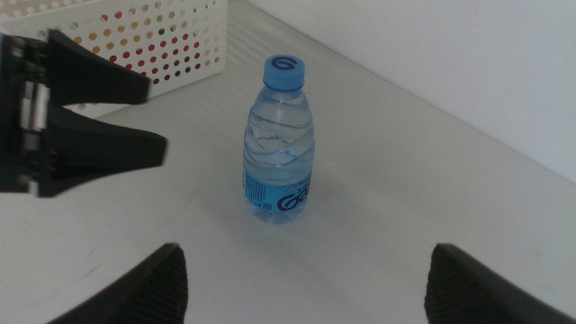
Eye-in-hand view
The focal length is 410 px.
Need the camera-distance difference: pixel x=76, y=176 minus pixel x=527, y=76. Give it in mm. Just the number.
-240
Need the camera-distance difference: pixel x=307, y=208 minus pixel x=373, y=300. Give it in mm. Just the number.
66
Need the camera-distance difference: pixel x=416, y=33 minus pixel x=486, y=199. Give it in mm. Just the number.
107
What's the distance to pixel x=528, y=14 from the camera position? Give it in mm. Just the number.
442
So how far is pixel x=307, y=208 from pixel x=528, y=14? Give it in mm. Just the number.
318
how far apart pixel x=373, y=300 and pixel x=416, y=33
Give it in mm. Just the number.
366
